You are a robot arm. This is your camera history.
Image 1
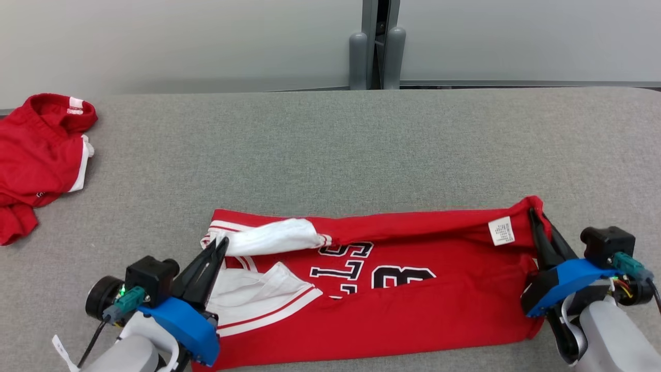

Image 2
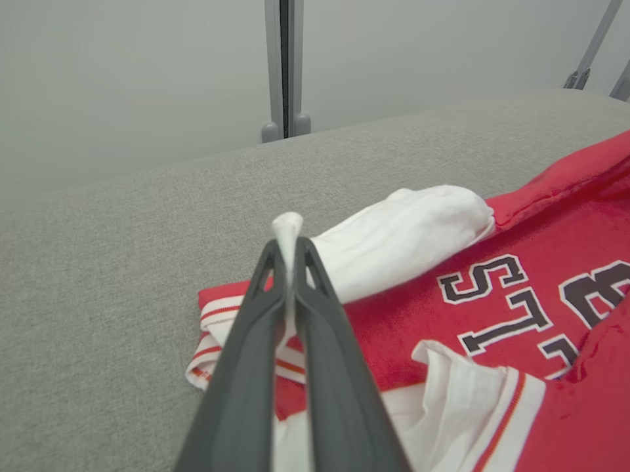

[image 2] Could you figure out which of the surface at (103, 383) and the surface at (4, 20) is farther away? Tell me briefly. The farther one is the surface at (4, 20).
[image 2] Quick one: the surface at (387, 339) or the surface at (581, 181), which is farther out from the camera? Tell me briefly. It would be the surface at (581, 181).
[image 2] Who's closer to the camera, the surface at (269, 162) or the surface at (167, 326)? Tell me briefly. The surface at (167, 326) is closest.
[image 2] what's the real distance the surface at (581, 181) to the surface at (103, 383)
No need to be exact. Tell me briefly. 333 mm or so.
